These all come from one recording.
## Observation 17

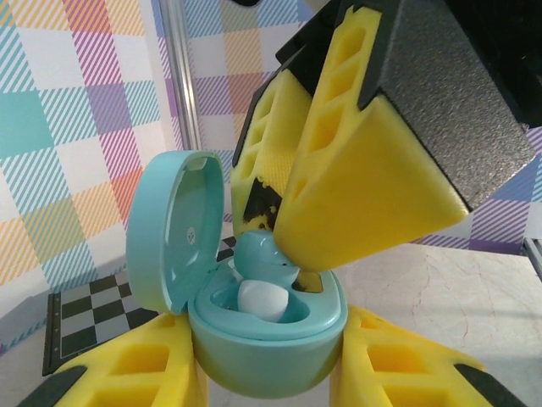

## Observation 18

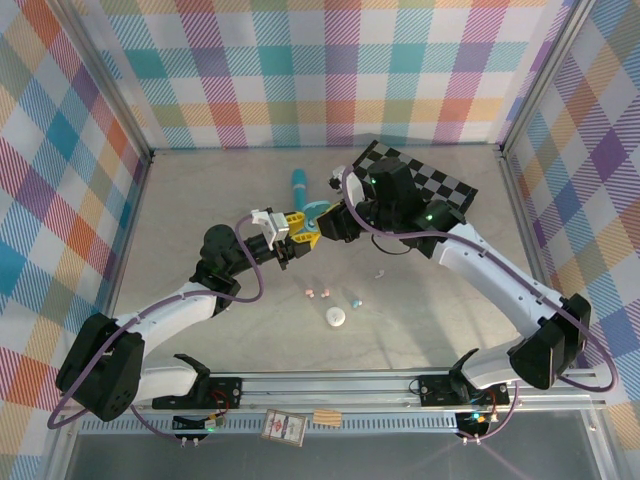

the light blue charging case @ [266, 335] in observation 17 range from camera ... 0.065 metres
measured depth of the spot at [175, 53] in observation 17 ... 0.766 metres
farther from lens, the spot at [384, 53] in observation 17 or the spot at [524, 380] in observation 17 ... the spot at [524, 380] in observation 17
